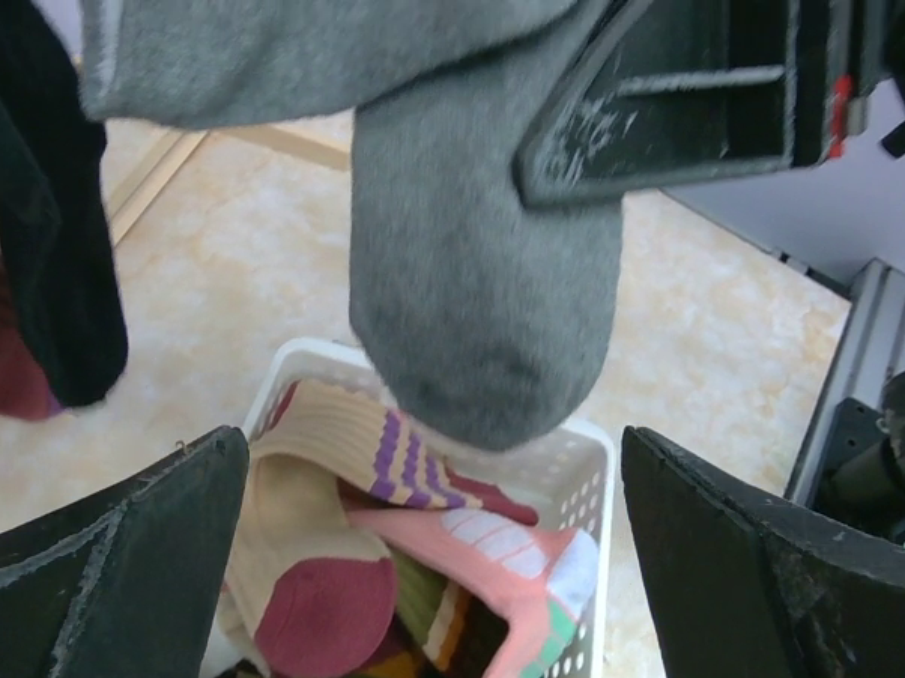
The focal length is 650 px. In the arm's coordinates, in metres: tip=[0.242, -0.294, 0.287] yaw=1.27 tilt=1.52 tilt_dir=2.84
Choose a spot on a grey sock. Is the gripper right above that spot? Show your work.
Grey sock: at (484, 277)
Going straight down, the gripper lands at: (376, 621)
Offset right in the picture ≈ 0.007 m
Offset up in the picture ≈ 0.026 m
Picture right, in the arm's axes = (cos(yaw), sin(yaw)) = (cos(1.27), sin(1.27)) = (0.296, 0.955)
Picture up, in the arm's axes = (-sin(yaw), cos(yaw)) = (-0.955, 0.296)
Move = offset right * picture right + offset up * picture up = 0.007 * (0.296, 0.955) + 0.026 * (-0.955, 0.296) = (-0.023, 0.014) m
Target = tip + move = (0.242, -0.294) + (-0.023, 0.014) = (0.219, -0.280) m
Distance to move = sqrt((-0.023)^2 + 0.014^2) = 0.027 m
Lined up (within 0.02 m)? 0.027 >= 0.02, so no
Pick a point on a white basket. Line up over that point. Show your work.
White basket: at (555, 474)
Going straight down, the gripper lands at: (376, 621)
Offset right in the picture ≈ 0.118 m
Offset up in the picture ≈ 0.125 m
Picture right, in the arm's axes = (cos(yaw), sin(yaw)) = (cos(1.27), sin(1.27)) = (0.296, 0.955)
Picture up, in the arm's axes = (-sin(yaw), cos(yaw)) = (-0.955, 0.296)
Move = offset right * picture right + offset up * picture up = 0.118 * (0.296, 0.955) + 0.125 * (-0.955, 0.296) = (-0.084, 0.150) m
Target = tip + move = (0.242, -0.294) + (-0.084, 0.150) = (0.158, -0.144) m
Distance to move = sqrt((-0.084)^2 + 0.150^2) = 0.172 m
Lined up before moving (within 0.02 m)? 0.172 >= 0.02, so no
